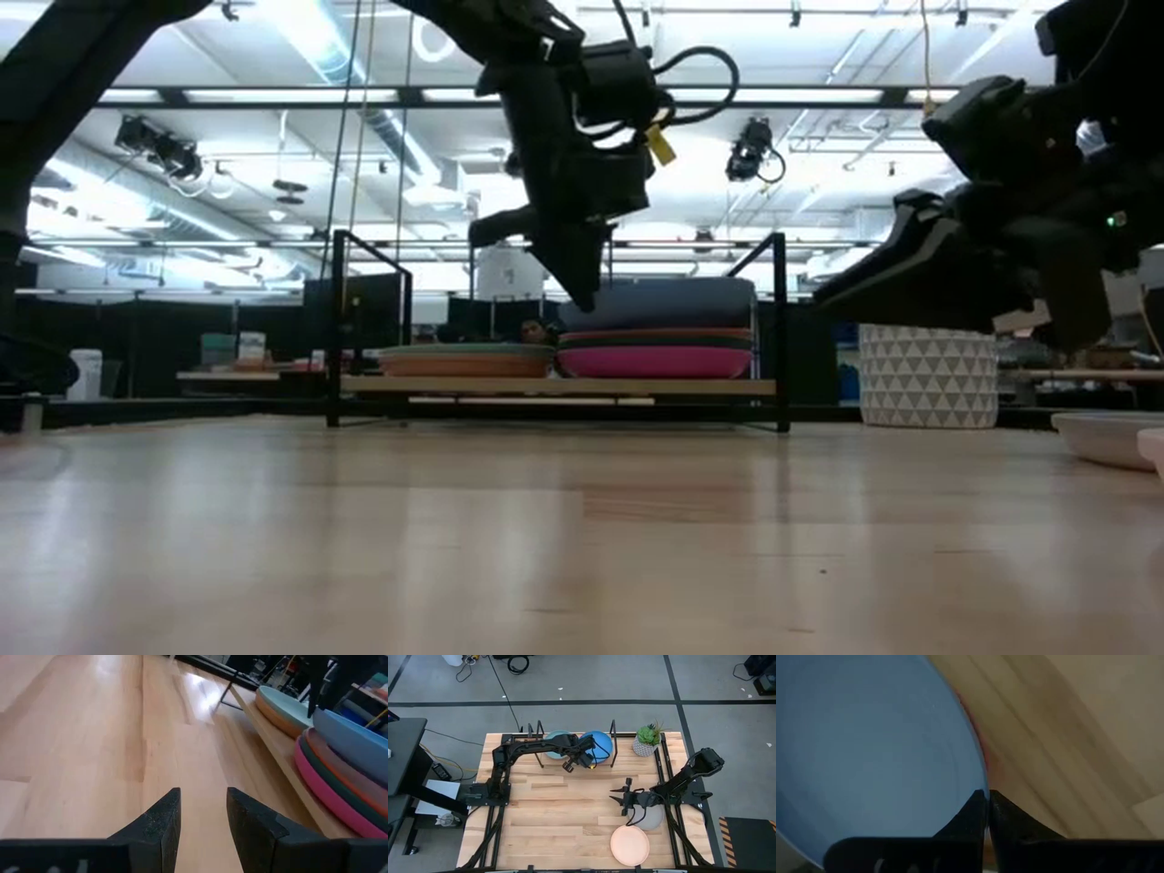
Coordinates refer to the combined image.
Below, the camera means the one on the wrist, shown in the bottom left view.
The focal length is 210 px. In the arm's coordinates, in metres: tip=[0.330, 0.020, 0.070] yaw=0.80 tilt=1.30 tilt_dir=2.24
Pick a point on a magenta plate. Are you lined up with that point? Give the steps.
Magenta plate: pixel (326, 793)
Where the gripper would land if lowered vertically: (155, 865)
Offset right in the image ≈ 0.161 m
Offset up in the image ≈ 0.077 m
Image right, in the arm's axes = (cos(yaw), sin(yaw)) = (cos(0.80), sin(0.80)) = (0.697, 0.717)
Image up, in the arm's axes = (-sin(yaw), cos(yaw)) = (-0.717, 0.697)
Move = offset right · image right + offset up · image up = 0.161 · (0.697, 0.717) + 0.077 · (-0.717, 0.697) = (0.057, 0.169) m
New position = tip + move = (0.330, 0.020) + (0.057, 0.169) = (0.387, 0.189) m
Distance to move = √(0.057² + 0.169²) = 0.178 m
Lined up (within 0.02 m)? 0.178 ≥ 0.02, so no
